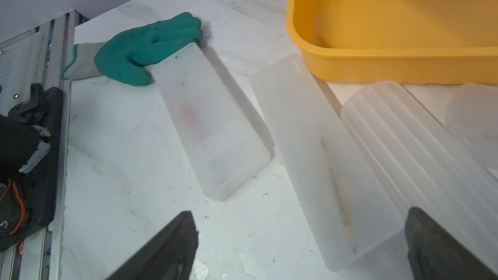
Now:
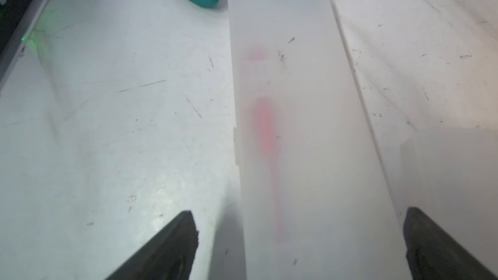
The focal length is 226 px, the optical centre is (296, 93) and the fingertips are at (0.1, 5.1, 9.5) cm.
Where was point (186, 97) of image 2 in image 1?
[152, 126]
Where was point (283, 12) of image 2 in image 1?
[182, 66]
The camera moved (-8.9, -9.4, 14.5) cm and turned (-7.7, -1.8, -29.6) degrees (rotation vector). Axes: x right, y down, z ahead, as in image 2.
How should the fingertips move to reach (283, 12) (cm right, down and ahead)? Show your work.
Same point in image 1: (182, 66)
Lens distortion: small
Corrected for the turn = (182, 66) rotated by (7.7, 1.8, 29.6) degrees = (223, -17)
Disparity in x = 223 - 283 = -60 px
Pixels from centre = 223 - 296 = -73 px
Depth = (focal length * move right - pixels from centre * move ahead) / disparity = (226 * (-8.9) - (-73) * 14.5) / (-60) = (-2011.4 - (-1058.5)) / (-60) = -952.9 / (-60) = 15.9 cm
Right of the camera ~ -1.0 cm
Down from the camera ~ -5.3 cm
Offset = (right, down, depth) - fingertips = (-1.0, -5.3, 15.9) - (0.1, 5.1, 9.5) = (-1.1, -10.4, 6.4) cm
Between the fingers? no
